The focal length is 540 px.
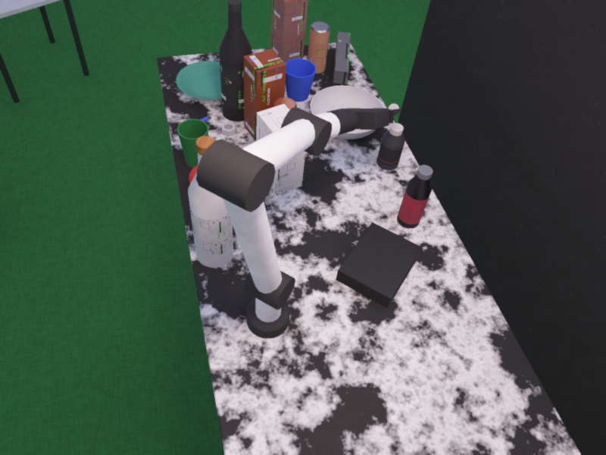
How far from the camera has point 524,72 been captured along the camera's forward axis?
126.7 cm

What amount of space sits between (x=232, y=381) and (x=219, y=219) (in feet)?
0.942

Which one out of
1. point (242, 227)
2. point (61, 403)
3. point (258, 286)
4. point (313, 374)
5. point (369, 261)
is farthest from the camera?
point (61, 403)

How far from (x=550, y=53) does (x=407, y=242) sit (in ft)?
1.715

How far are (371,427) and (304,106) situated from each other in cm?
84.9

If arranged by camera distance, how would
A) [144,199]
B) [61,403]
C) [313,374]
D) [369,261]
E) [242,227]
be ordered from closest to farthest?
[242,227] < [313,374] < [369,261] < [61,403] < [144,199]

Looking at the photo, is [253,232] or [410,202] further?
[410,202]

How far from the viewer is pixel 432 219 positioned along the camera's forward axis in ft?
3.990

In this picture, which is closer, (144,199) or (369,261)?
(369,261)

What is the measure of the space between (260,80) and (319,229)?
355mm

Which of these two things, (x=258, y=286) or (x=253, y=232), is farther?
(x=258, y=286)

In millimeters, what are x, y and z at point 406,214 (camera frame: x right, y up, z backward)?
(223, 29, -1164)

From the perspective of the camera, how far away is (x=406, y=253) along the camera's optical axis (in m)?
1.103

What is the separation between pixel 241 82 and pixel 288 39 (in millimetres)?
256

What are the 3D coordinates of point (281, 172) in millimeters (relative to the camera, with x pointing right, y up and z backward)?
(-47, 119, -1174)

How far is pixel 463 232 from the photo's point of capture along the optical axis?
1.651m

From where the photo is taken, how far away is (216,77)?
1480 mm

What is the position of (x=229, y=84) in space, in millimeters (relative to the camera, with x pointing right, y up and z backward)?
(-177, 341, -1292)

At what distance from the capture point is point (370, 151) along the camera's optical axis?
4.411 feet

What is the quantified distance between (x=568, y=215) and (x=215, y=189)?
91.0 centimetres

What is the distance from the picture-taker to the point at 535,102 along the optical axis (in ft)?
4.085

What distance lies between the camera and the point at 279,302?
0.905m

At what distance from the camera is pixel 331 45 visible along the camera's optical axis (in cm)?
163.2
